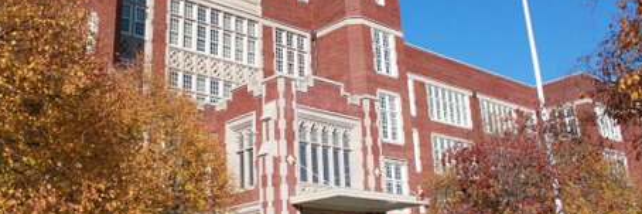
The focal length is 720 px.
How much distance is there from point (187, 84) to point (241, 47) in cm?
445

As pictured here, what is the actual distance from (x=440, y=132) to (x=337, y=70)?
9.37 metres

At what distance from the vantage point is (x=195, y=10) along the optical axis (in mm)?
35094

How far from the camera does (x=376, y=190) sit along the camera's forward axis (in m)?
28.8

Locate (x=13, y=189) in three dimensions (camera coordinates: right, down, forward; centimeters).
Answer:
(-506, 135, 1152)

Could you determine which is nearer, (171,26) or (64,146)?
(64,146)

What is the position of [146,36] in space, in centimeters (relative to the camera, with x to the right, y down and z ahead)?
(-805, -326, 3259)

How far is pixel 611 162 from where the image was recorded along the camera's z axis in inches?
1345

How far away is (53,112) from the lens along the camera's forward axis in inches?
487

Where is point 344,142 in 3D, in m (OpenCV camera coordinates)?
(0.94, 1.44, 29.20)

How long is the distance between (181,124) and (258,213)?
6051mm

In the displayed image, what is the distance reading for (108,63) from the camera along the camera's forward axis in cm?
2436

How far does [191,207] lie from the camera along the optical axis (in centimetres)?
2048

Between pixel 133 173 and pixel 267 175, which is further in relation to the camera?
pixel 267 175

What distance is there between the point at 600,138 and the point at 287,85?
15526mm

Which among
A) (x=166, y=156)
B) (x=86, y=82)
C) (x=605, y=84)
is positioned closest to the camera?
(x=605, y=84)

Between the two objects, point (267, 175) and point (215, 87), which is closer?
point (267, 175)

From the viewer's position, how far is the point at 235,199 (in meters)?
25.1

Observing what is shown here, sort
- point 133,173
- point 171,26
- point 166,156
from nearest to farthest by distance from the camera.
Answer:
point 133,173, point 166,156, point 171,26

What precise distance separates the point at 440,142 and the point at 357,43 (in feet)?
31.8

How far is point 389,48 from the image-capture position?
39409mm

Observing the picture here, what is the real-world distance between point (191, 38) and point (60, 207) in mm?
23305

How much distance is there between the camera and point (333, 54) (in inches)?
1519
